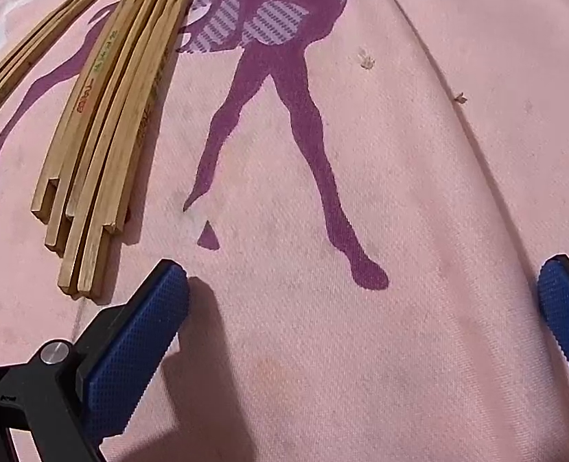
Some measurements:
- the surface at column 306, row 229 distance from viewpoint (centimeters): 12
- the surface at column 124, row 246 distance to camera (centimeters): 13
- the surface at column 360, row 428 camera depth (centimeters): 10
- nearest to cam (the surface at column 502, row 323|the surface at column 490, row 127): surface at column 502, row 323
